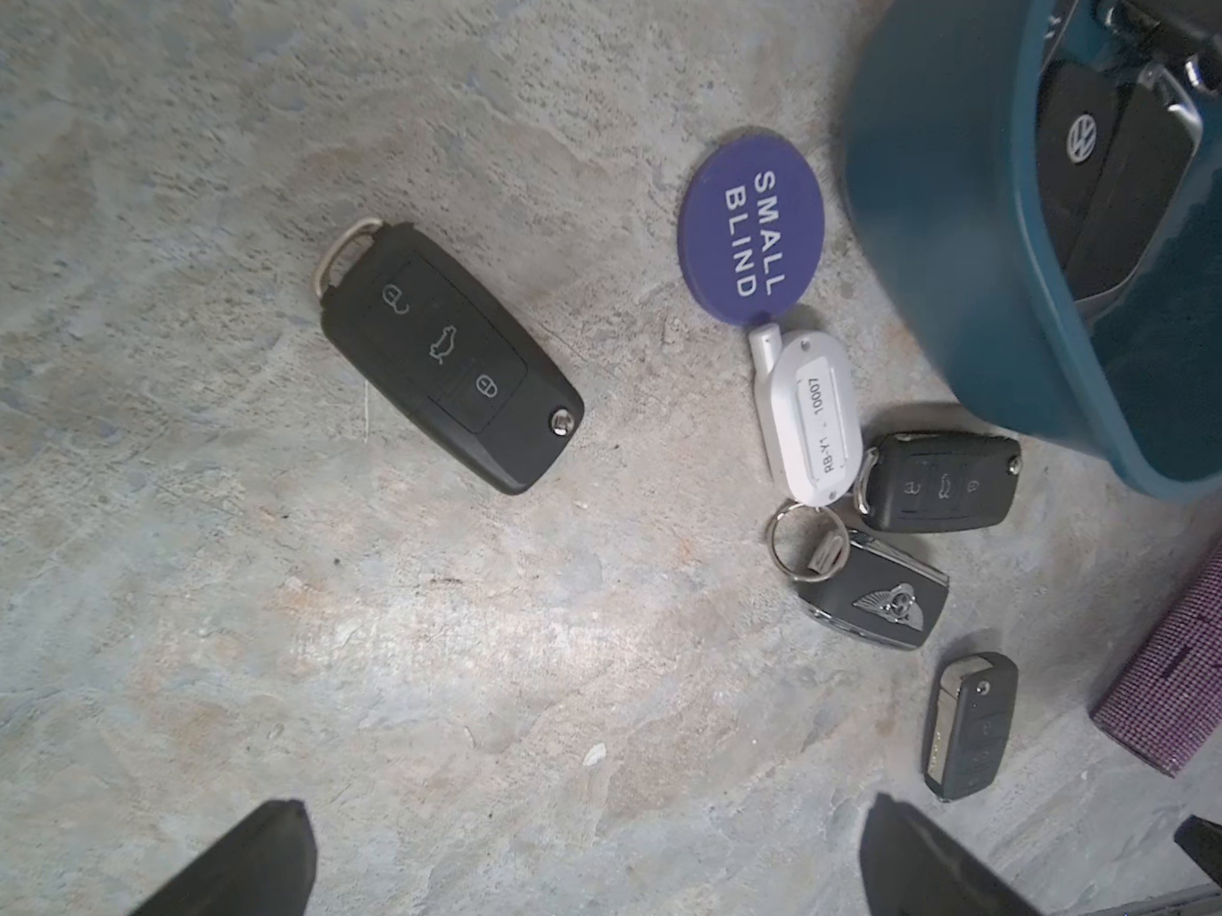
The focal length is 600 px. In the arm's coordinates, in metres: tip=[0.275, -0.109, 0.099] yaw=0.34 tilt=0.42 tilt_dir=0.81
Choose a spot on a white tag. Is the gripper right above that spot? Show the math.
White tag: at (813, 417)
Going straight down, the gripper lands at: (480, 585)
Error right in the image ≈ 0.101 m
Error up in the image ≈ 0.041 m
Image right, in the arm's axes = (cos(yaw), sin(yaw)) = (cos(0.34), sin(0.34)) = (0.943, 0.333)
Image up, in the arm's axes = (-sin(yaw), cos(yaw)) = (-0.333, 0.943)
Move = error right × image right + error up × image up = 0.101 × (0.943, 0.333) + 0.041 × (-0.333, 0.943) = (0.082, 0.072) m
Target = tip + move = (0.275, -0.109) + (0.082, 0.072) = (0.357, -0.037) m
Distance to move = √(0.082² + 0.072²) = 0.109 m
Lined up (within 0.02 m)? 0.109 ≥ 0.02, so no
